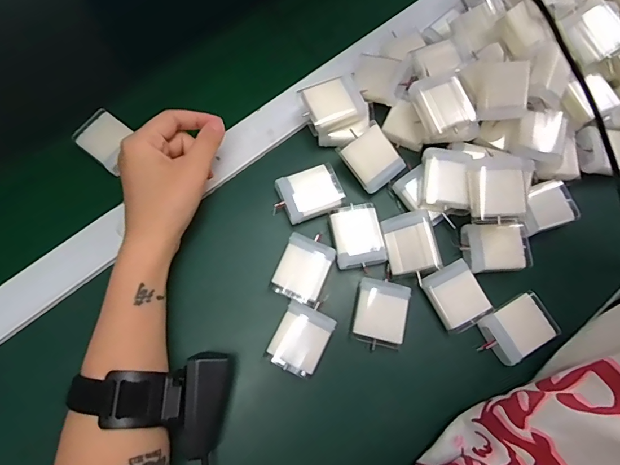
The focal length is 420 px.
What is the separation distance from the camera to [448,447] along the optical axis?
0.304m

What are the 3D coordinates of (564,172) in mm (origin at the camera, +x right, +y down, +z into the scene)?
(230, -54, 376)

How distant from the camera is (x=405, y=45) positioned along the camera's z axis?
0.412 meters

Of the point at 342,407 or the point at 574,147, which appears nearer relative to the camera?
the point at 342,407

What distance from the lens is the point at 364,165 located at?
35.9 cm

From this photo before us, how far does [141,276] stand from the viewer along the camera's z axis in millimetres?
297

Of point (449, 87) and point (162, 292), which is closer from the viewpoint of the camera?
point (162, 292)

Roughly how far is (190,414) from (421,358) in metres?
0.186

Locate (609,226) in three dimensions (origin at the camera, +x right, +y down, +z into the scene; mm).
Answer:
(277, -6, 384)

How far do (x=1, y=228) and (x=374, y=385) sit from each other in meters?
0.620

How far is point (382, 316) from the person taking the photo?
33.6cm

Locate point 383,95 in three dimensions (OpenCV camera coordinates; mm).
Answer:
(66, -124, 374)

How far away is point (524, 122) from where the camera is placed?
370 mm

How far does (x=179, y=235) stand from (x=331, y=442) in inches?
8.12

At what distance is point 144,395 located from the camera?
0.907ft

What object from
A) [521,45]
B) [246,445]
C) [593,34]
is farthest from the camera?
[593,34]

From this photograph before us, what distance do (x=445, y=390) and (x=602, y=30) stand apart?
1.200ft

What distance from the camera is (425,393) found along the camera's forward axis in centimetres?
33.9

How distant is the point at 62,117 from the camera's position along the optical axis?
0.713 m

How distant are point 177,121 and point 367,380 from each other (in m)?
0.264

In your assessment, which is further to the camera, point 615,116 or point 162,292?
point 615,116

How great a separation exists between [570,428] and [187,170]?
29.8cm

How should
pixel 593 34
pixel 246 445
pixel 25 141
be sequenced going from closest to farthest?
pixel 246 445, pixel 593 34, pixel 25 141
